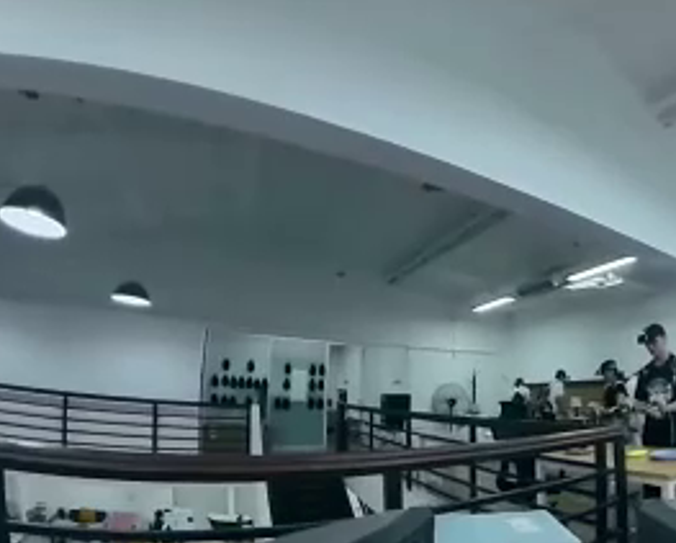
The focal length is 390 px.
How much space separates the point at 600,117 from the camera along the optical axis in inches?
80.04

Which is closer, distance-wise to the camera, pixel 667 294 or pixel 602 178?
pixel 602 178

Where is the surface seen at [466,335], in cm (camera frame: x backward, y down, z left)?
(-628.5, 107.9, -208.3)

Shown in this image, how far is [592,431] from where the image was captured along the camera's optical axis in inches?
58.36

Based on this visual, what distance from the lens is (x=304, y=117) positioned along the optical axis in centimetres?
147.1

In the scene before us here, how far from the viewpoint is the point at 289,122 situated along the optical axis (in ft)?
4.978

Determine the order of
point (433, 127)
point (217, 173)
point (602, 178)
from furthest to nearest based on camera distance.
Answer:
point (217, 173) → point (602, 178) → point (433, 127)

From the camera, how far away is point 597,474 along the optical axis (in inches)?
59.36

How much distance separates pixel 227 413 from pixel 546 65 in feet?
21.875

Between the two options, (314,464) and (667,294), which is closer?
(314,464)

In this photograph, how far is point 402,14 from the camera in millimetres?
1748

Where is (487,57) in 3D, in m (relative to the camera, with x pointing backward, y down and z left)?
(-1.844, -1.144, -0.673)

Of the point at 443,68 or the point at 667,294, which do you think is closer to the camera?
the point at 443,68

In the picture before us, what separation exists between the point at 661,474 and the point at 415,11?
2.651 m

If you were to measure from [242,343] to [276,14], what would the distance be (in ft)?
21.628

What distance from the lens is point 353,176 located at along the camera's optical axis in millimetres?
4329

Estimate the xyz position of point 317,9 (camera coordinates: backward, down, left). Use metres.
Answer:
(-1.618, -1.093, 0.171)

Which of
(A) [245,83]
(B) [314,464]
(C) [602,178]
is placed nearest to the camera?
(B) [314,464]

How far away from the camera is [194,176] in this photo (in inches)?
185.79

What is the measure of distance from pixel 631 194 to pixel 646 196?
0.636 ft

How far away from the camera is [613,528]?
1.412 metres

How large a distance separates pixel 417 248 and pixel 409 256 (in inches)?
13.25

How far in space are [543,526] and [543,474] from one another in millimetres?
2156
